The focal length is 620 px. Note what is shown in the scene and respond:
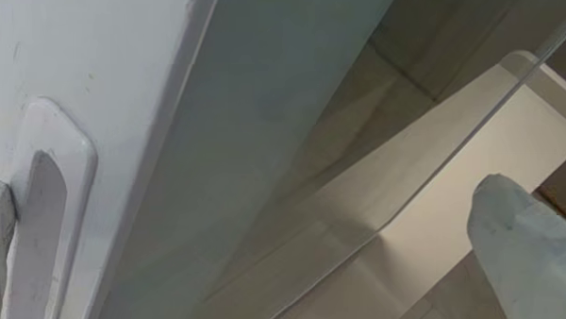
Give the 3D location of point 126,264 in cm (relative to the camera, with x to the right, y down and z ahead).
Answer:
(-3.8, 2.5, 14.3)

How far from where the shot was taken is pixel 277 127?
159 millimetres

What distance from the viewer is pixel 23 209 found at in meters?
0.147

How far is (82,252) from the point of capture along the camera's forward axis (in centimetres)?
13.9

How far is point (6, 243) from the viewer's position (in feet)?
0.461

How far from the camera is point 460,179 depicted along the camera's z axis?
26.78 inches

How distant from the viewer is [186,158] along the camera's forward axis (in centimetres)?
12.7

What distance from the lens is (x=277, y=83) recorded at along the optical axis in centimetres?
14.0

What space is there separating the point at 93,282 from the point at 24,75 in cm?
5.1

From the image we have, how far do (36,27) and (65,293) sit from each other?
6.9 cm

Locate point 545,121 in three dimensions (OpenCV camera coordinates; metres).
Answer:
(0.323, -0.044, 0.834)

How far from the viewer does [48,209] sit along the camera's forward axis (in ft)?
0.459

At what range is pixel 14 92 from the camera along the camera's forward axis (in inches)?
5.22

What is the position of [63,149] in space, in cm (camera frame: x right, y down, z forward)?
(-4.7, -0.2, 12.7)
